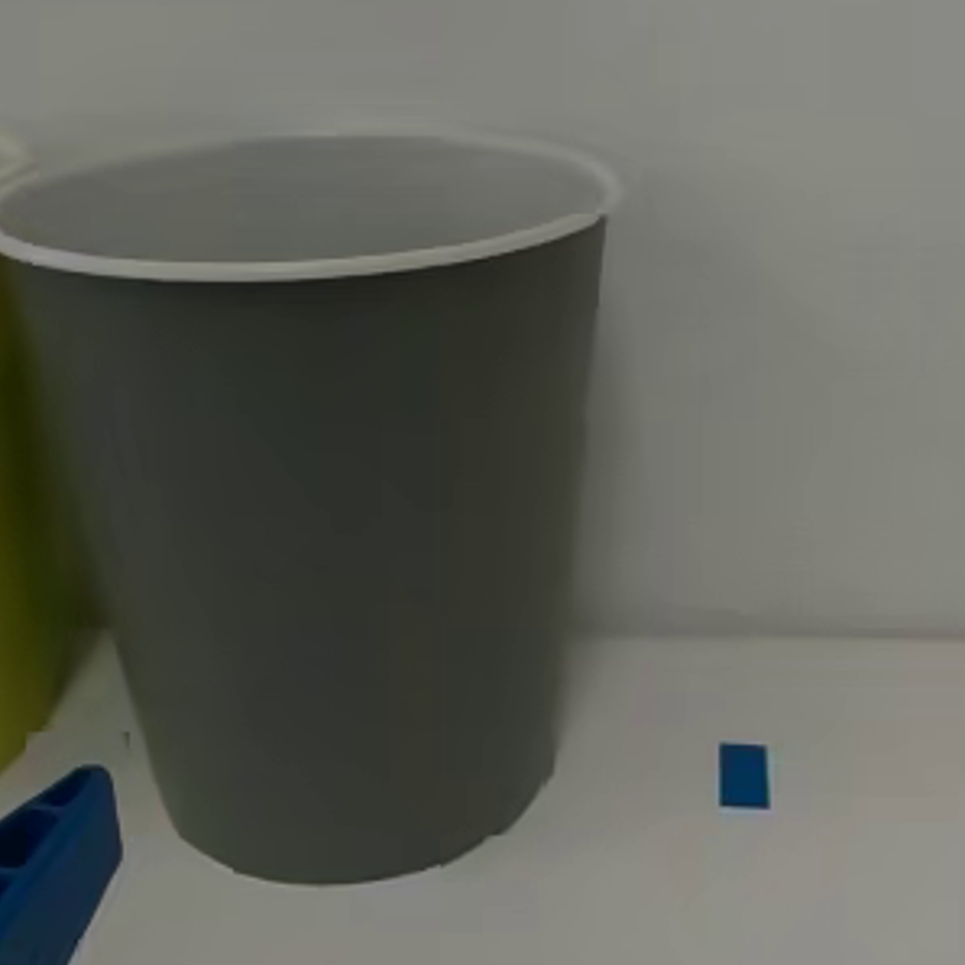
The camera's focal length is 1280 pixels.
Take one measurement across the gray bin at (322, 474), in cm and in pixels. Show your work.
True size ≈ 28.1 cm
Edges: (296, 140), (296, 879)
Size in pixels = 879 - 140 = 739 px
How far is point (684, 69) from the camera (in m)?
0.499
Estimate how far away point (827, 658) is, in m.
0.578
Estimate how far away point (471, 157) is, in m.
0.503
